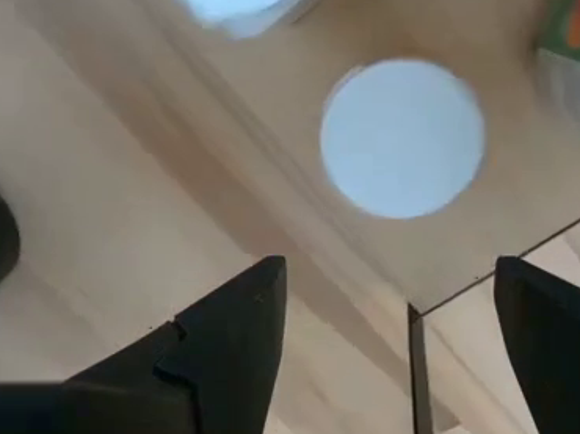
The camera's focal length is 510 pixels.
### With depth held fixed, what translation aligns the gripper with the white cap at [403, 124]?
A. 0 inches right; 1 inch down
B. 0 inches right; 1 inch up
B.

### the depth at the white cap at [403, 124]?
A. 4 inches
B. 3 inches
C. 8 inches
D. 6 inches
D.

